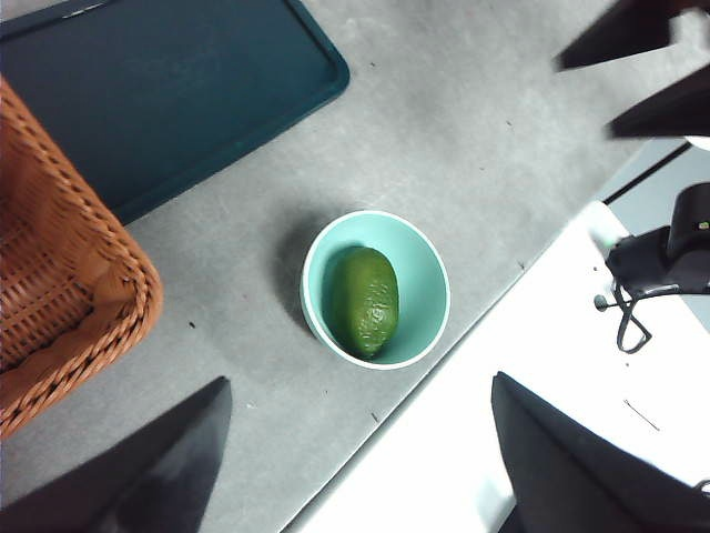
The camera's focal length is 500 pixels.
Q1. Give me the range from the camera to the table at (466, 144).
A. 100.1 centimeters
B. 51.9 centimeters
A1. B

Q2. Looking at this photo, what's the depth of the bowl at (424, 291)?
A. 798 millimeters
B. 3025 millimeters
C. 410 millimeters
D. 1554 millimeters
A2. C

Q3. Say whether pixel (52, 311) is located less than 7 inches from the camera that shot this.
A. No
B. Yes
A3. A

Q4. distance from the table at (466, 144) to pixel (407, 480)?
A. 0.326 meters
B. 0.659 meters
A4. A

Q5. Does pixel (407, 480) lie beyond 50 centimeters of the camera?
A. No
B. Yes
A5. A

